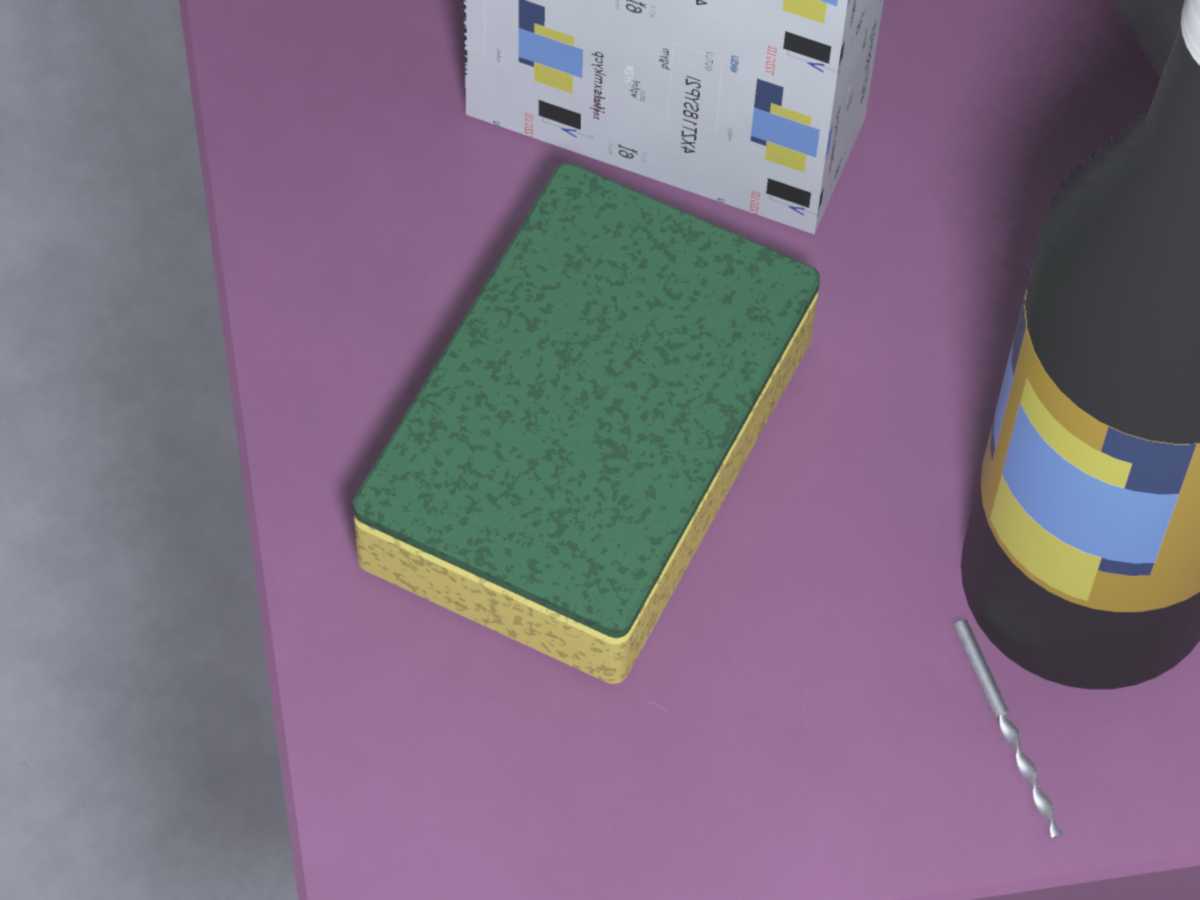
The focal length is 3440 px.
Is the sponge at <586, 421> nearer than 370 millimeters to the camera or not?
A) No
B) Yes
A) No

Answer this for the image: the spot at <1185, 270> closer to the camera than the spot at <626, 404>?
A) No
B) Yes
B) Yes

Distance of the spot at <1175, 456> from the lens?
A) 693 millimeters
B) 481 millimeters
A) 693 millimeters

